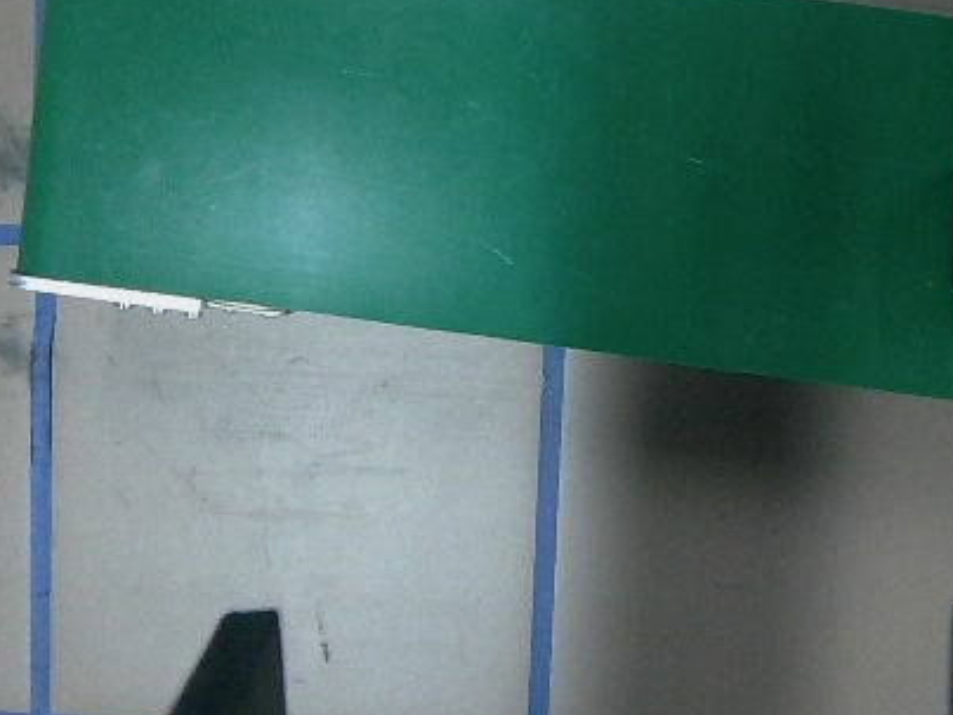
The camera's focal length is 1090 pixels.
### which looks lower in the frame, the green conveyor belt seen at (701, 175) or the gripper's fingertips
the gripper's fingertips

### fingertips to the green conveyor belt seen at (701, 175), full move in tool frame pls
0.058 meters to the right; 0.053 meters up; 0.277 meters forward

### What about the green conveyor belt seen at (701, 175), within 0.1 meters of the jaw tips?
no

